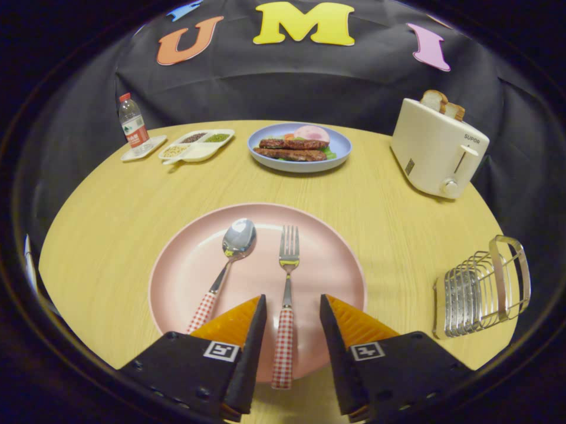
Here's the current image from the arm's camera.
The white toaster at x=435, y=151 — depth, in inches? Use a full sentence. -> The camera sees the white toaster at x=435, y=151 at a depth of 8.3 inches.
Would you say the divided white dish at x=197, y=145 is behind the pink plate at x=329, y=259, depth-wise, from the camera's view? Answer yes or no. -> Yes.
Find the depth of the spoon at x=233, y=255. Report lengths in inches. Use a full sentence. -> From where the picture was taken, the spoon at x=233, y=255 is about 7.4 inches away.
For this image, determine the depth of the fork at x=286, y=282. Report lengths in inches. Use a full sentence. -> The fork at x=286, y=282 is at a depth of 6.7 inches.
camera distance: the spot at x=306, y=118 less than the spot at x=311, y=175? Answer yes or no. -> No.
Answer this for the image: the spot at x=251, y=80 closer to the camera than the spot at x=302, y=251? Answer yes or no. -> No.
How far away from the viewer does the spot at x=318, y=333 sit, in inches? Use a full sentence. -> From the viewpoint of this photo, the spot at x=318, y=333 is 5.2 inches away.
Would you say the spot at x=293, y=345 or the spot at x=317, y=250 is farther from the camera? Use a full sentence. -> Given the spot at x=293, y=345 and the spot at x=317, y=250, the farther one from the lens is the spot at x=317, y=250.
